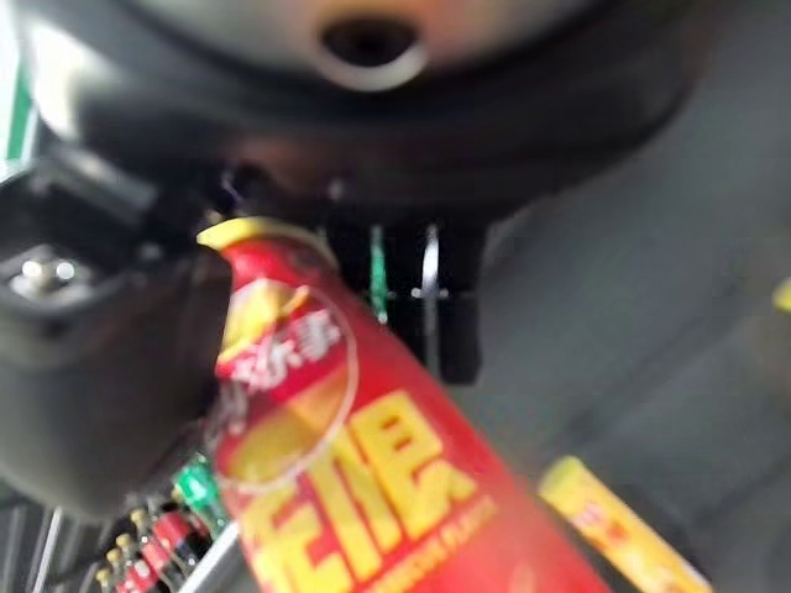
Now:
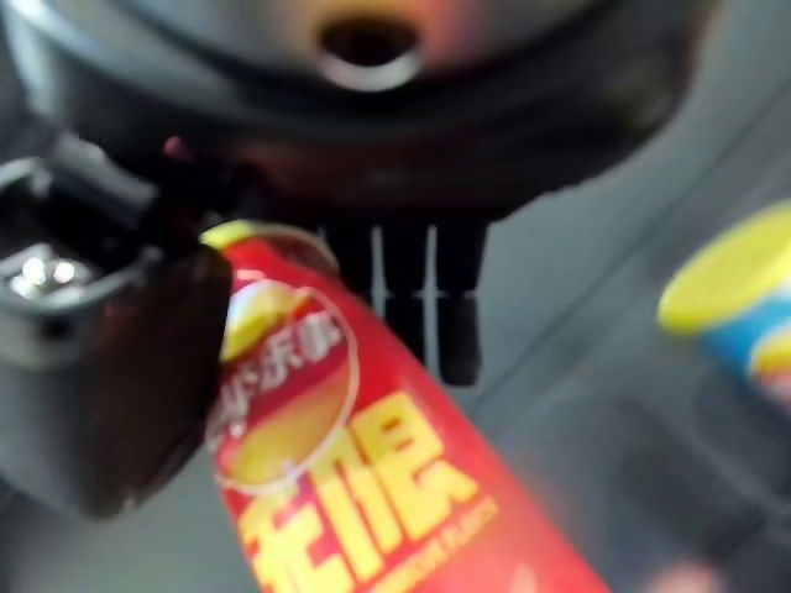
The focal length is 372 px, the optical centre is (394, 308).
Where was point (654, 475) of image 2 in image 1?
out of view
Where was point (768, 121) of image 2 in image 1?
out of view
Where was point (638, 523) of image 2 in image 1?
out of view
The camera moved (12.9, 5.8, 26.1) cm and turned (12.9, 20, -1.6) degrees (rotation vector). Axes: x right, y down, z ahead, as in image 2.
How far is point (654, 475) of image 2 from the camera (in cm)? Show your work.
Same point in image 1: out of view, so can't triangulate
Depth ≈ 28.6 cm
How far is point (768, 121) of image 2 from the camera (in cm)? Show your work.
Same point in image 1: out of view, so can't triangulate
Depth ≈ 29.3 cm
